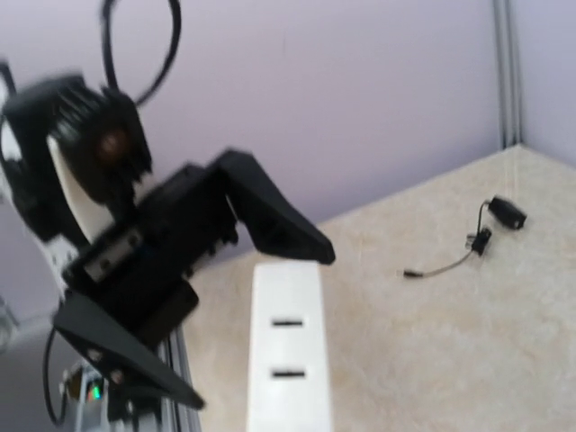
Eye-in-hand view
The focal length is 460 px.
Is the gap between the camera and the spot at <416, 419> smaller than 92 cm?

yes

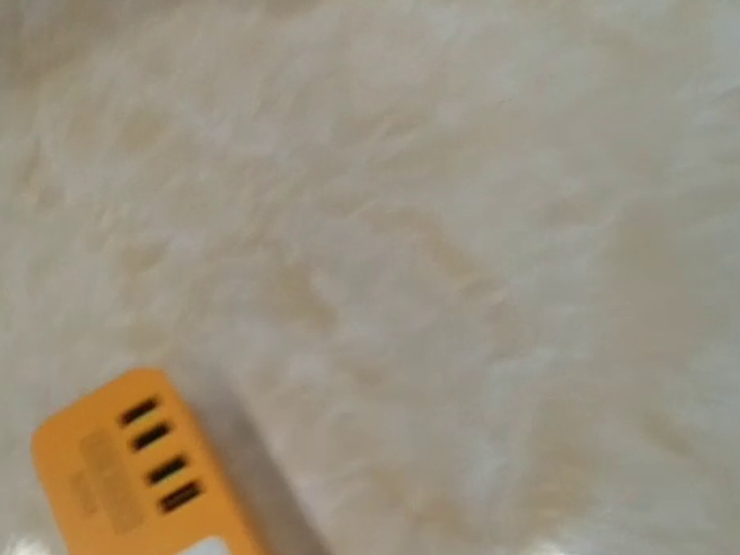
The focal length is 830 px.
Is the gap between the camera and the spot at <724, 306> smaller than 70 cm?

yes

